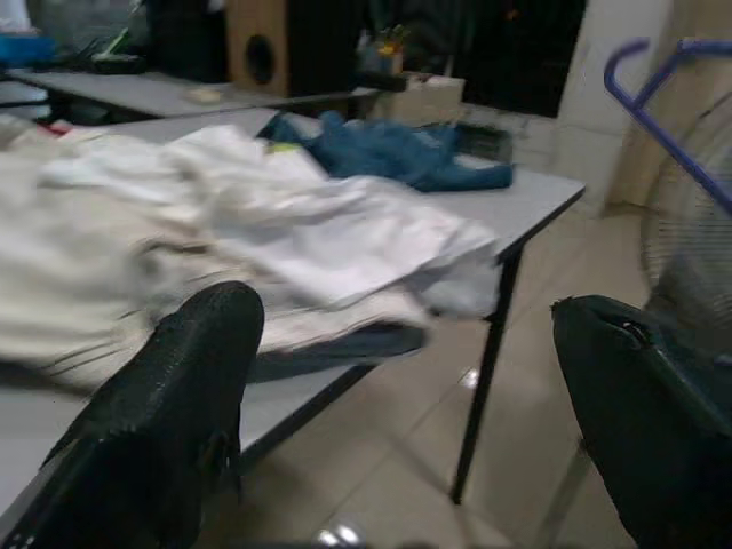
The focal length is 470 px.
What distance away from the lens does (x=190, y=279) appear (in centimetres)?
28.1

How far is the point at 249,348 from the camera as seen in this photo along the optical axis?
94 mm

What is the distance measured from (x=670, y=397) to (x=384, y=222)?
0.950 feet

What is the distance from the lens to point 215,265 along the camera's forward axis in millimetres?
298

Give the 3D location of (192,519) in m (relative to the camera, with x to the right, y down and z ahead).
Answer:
(-0.026, 0.036, 0.069)

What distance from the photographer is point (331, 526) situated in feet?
3.115

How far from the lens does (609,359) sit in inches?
3.08

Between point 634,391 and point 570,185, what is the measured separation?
0.703 meters

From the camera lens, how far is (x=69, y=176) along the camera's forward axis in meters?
0.356

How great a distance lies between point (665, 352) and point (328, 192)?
0.303 metres

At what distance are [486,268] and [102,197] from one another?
30.1 cm

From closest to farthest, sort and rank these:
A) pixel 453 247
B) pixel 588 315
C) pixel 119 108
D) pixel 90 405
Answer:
pixel 90 405
pixel 588 315
pixel 453 247
pixel 119 108

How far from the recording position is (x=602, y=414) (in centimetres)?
8.0

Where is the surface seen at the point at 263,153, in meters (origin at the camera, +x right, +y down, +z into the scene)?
(-0.100, -0.119, 0.446)

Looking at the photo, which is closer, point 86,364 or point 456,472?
point 86,364

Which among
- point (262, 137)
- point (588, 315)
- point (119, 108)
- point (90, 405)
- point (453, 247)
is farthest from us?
point (119, 108)

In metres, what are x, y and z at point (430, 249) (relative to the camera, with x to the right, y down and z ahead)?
(0.047, -0.020, 0.346)

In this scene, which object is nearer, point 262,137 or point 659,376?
point 659,376

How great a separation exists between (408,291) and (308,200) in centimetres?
9.9

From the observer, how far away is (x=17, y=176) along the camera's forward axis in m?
0.362

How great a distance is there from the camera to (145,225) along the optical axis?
31.7cm

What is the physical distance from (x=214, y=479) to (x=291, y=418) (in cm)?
19.9

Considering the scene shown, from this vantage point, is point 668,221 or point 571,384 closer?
point 571,384
